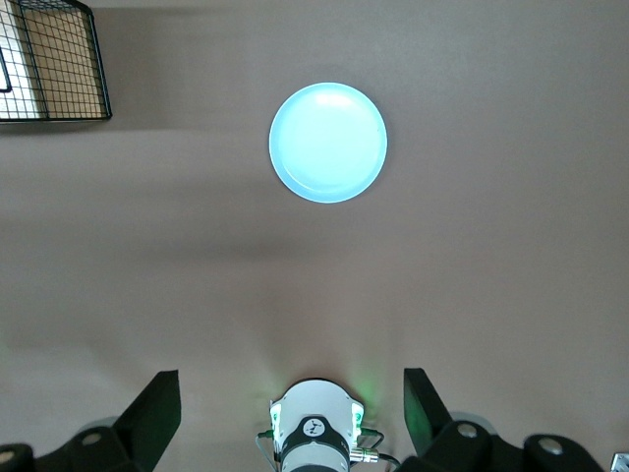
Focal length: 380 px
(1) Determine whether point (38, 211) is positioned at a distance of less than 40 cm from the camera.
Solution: No.
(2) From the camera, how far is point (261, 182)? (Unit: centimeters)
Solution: Estimated at 63.7 cm.
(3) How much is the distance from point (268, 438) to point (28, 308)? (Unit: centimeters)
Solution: My estimate is 54.7 cm.
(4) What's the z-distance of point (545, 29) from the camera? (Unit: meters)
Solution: 0.556 m or so.
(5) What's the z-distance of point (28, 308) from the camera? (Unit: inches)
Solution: 28.4 in, roughly.
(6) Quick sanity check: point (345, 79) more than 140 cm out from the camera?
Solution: No.
